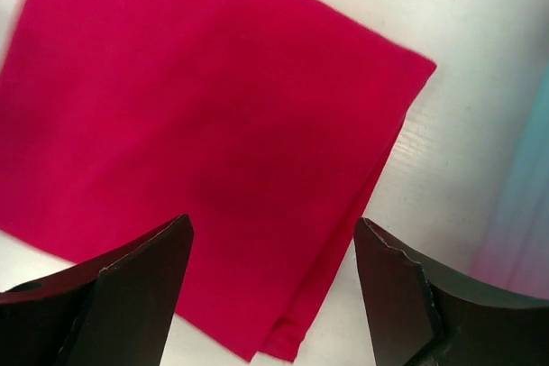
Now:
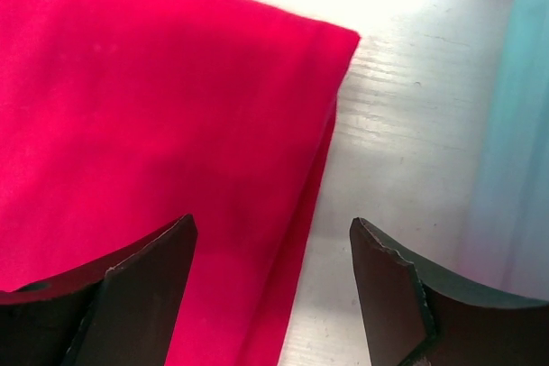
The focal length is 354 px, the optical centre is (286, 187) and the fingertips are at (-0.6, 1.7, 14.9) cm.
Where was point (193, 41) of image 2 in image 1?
[310, 46]
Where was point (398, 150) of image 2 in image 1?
[444, 155]
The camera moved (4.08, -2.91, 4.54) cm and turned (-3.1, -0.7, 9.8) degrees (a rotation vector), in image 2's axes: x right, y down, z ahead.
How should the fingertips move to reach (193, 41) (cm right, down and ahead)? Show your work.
Same point in image 1: (310, 46)
Lens distortion: small
With the camera's turn undone = (310, 46) rotated by (3.1, 0.7, -9.8) degrees = (288, 21)
Disparity in x = 288 - 193 = 95 px
Pixels from centre = 288 - 286 = 2 px
Depth = (focal length × move right - pixels from centre × move ahead) / disparity = (354 × 4.08 - 2 × 4.54) / 95 = (1444.32 - 9.08) / 95 = 1435.24 / 95 = 15.1 cm
Right of the camera = (x - centre x) × depth / focal length = (193 - 286) × 15.1 / 354 = -4.0 cm
Down from the camera = (y - centre y) × depth / focal length = (41 - 187) × 15.1 / 354 = -6.2 cm
From the fingertips = (right, down, depth) - fingertips = (-4.0, -6.2, 15.1) - (-0.6, 1.7, 14.9) = (-3.4, -7.9, 0.2) cm
Would closing now pinch that exact spot? no
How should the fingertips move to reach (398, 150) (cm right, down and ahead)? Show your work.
Same point in image 1: (444, 155)
Lens distortion: small
With the camera's turn undone = (444, 155) rotated by (3.1, 0.7, -9.8) degrees = (441, 108)
Disparity in x = 441 - 398 = 43 px
Pixels from centre = 441 - 286 = 155 px
Depth = (focal length × move right - pixels from centre × move ahead) / disparity = (354 × 4.08 - 155 × 4.54) / 43 = (1444.32 - 703.7) / 43 = 740.62 / 43 = 17.2 cm
Right of the camera = (x - centre x) × depth / focal length = (398 - 286) × 17.2 / 354 = 5.4 cm
Down from the camera = (y - centre y) × depth / focal length = (150 - 187) × 17.2 / 354 = -1.8 cm
From the fingertips = (right, down, depth) - fingertips = (5.4, -1.8, 17.2) - (-0.6, 1.7, 14.9) = (6.0, -3.5, 2.3) cm
Would closing now pinch that exact spot? no
